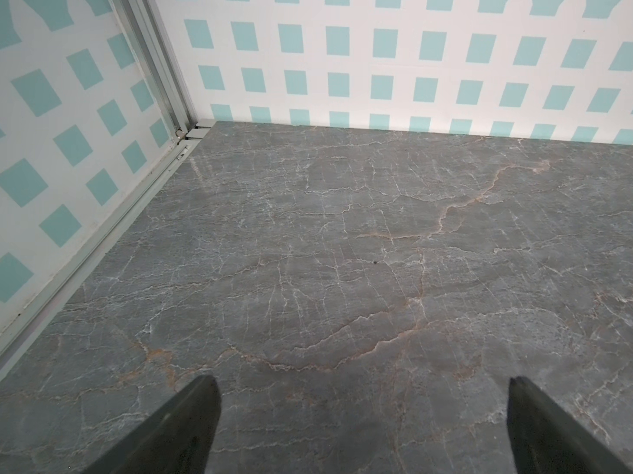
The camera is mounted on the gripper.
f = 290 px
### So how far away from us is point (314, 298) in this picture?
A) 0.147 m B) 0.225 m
B) 0.225 m

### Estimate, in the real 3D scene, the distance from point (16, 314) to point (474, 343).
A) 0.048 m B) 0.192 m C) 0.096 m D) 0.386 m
D) 0.386 m

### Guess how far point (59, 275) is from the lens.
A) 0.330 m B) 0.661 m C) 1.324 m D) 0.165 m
A) 0.330 m

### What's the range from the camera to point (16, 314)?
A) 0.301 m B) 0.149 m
A) 0.301 m

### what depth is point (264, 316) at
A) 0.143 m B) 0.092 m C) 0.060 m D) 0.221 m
D) 0.221 m

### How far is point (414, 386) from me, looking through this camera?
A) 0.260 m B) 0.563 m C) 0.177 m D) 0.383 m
C) 0.177 m

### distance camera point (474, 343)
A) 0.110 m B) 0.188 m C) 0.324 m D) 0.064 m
B) 0.188 m

